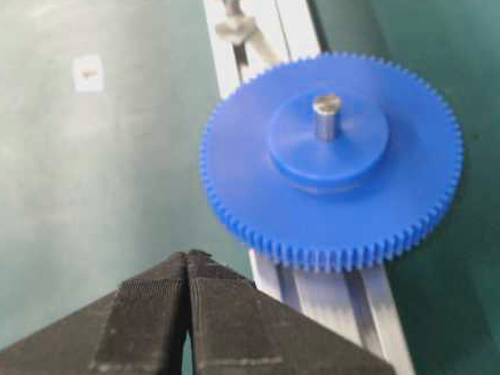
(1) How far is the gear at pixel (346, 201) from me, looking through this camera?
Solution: 32.4cm.
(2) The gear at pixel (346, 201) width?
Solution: 11.6cm.
